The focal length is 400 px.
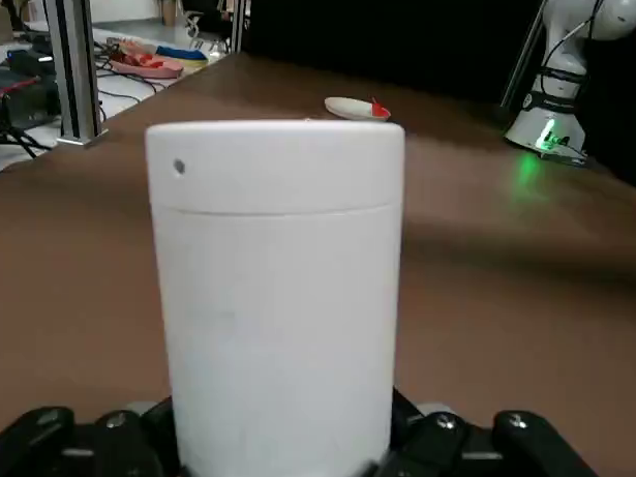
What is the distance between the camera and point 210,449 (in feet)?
0.276

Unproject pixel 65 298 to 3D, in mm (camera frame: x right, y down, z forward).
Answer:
(-217, 52, 343)

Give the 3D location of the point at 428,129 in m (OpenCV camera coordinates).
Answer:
(0.301, -0.296, 1.093)

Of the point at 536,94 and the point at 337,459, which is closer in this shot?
the point at 337,459

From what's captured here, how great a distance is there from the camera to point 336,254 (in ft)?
0.247

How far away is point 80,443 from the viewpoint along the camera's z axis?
9.5 cm

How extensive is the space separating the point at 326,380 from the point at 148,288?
1.096 ft

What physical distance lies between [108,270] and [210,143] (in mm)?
366

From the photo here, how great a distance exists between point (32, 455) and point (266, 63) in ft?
5.346

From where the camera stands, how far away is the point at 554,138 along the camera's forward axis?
1058 mm

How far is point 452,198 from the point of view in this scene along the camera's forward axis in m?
0.698

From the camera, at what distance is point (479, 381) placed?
1.131 ft

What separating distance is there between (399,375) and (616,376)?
0.224m

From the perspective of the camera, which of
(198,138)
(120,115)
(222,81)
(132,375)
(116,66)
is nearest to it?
(198,138)

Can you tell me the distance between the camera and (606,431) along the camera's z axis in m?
0.321

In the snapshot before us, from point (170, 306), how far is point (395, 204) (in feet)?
0.169

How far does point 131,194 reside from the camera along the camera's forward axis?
51.4 centimetres

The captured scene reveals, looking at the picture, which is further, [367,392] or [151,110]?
[151,110]

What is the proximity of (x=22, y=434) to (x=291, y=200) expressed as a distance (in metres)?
0.084

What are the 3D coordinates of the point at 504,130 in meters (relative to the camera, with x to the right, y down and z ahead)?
(0.594, -0.344, 1.274)

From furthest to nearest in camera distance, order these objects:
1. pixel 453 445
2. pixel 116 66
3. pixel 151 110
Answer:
pixel 116 66
pixel 151 110
pixel 453 445

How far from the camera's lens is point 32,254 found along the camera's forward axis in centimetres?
38.4
